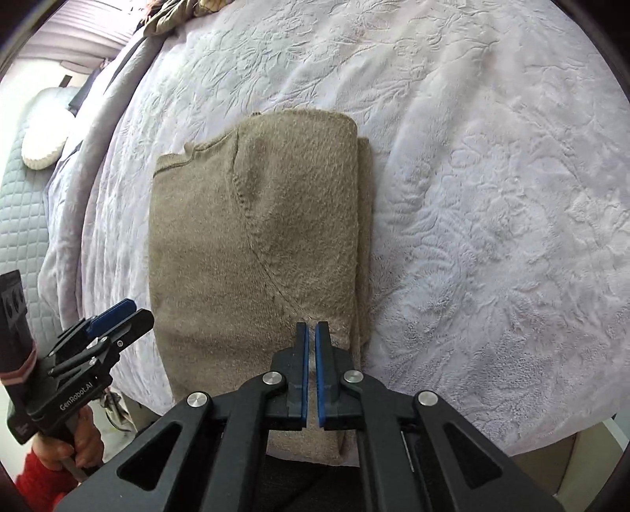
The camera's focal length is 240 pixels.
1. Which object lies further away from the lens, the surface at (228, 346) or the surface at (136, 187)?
The surface at (136, 187)
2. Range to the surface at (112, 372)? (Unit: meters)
Around 0.355 meters
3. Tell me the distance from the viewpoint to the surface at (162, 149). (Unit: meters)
Around 0.266 meters
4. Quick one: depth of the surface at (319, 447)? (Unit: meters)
Around 0.134 meters
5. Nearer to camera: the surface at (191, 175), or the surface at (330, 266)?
The surface at (330, 266)
